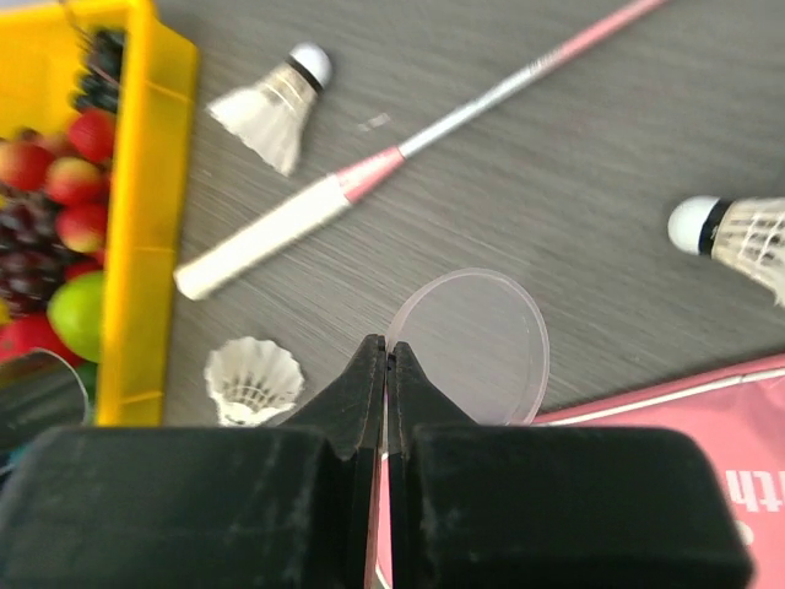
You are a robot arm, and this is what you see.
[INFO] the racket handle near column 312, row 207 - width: 2.5 centimeters
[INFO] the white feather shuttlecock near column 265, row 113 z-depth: 31.0 centimeters
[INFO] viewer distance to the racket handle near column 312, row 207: 31.9 centimeters
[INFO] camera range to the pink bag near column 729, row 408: 22.1 centimeters
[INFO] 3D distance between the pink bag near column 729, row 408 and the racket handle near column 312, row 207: 25.7 centimeters
